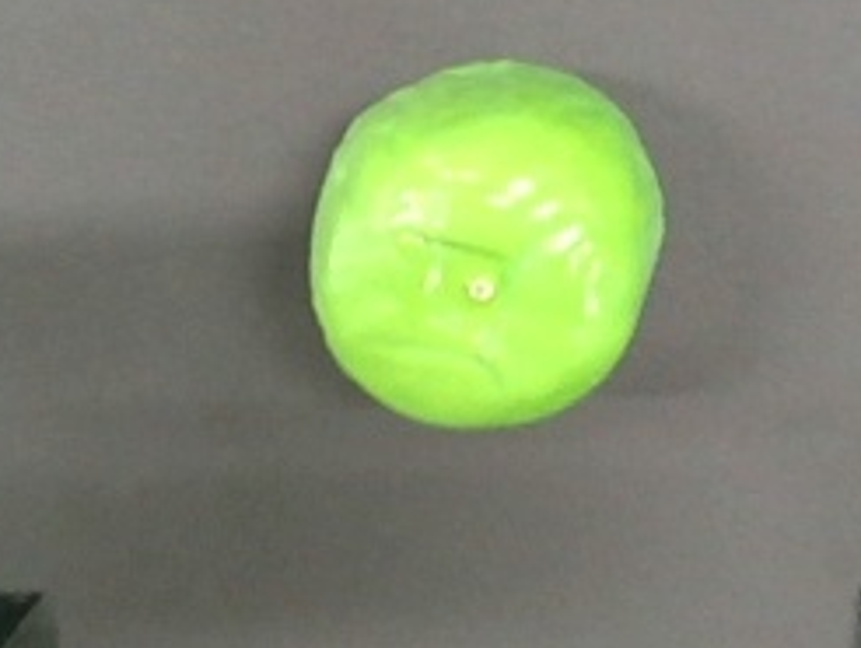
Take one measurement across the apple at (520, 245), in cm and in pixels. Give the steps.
Physical size ~ 6.6 cm
Edges: (309, 245), (663, 245)
Apparent size = 663 - 309 = 354 px
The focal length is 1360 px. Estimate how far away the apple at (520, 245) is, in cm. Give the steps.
Distance = focal length * physical size / apparent size = 1360 * 6.6 / 354 = 25.4 cm
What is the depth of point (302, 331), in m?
0.32
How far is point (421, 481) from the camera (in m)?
0.33
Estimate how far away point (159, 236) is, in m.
0.32
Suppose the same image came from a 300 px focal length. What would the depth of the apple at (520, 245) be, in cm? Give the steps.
Distance = focal length * physical size / apparent size = 300 * 6.6 / 354 = 5.6 cm
